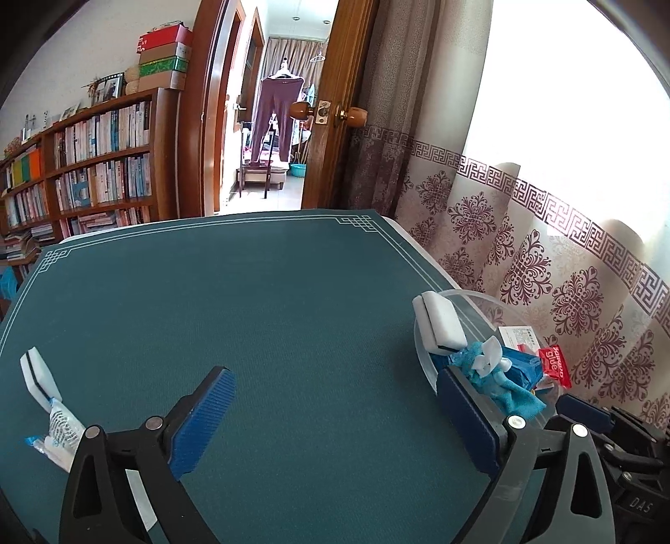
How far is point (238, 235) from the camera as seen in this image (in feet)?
1.30

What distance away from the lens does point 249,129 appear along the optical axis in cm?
226.7

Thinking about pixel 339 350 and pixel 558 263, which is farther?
pixel 558 263

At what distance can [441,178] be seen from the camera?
2.223 feet

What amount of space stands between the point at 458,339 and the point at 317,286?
0.19 m

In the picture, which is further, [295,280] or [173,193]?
[173,193]

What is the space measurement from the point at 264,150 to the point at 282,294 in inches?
104.97

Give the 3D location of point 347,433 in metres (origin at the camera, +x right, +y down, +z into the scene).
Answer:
(0.009, 0.118, 0.195)

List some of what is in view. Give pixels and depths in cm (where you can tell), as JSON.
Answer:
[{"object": "green table cover", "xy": [272, 301], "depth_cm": 30.1}, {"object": "clear plastic packet", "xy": [59, 435]}, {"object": "bowl", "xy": [423, 364], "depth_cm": 22.6}]

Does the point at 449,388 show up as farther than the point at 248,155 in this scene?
No

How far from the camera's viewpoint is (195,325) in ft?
0.82

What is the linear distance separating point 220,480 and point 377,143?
3.001 ft

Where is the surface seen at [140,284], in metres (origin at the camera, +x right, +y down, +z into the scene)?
(-0.263, -0.013, 0.272)

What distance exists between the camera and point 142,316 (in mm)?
238

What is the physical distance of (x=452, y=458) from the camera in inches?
7.21

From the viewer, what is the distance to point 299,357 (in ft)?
0.81

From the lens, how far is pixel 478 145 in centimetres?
45.6

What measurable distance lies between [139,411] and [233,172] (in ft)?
10.01
